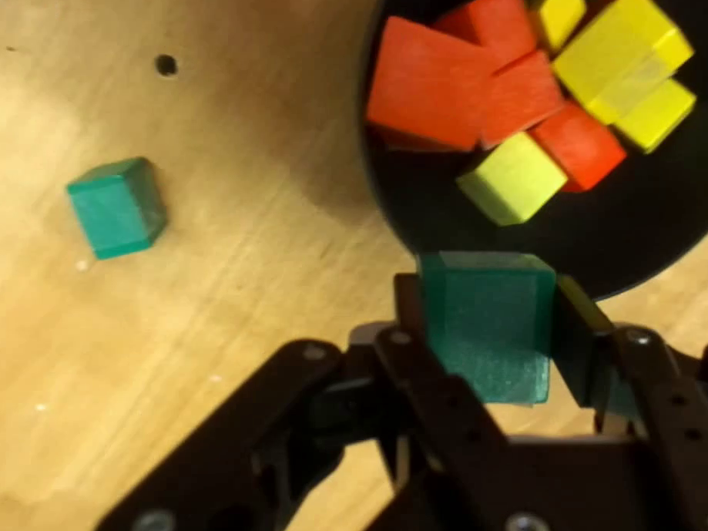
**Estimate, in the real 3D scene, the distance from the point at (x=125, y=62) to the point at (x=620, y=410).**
9.4 in

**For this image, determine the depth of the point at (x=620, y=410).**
4.2 in

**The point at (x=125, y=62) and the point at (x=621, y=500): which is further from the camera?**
the point at (x=125, y=62)

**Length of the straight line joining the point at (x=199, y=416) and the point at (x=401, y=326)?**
8.8 in

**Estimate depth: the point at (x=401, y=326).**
5.2 in

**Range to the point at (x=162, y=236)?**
11.0 in

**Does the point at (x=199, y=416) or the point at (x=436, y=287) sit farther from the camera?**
the point at (x=199, y=416)

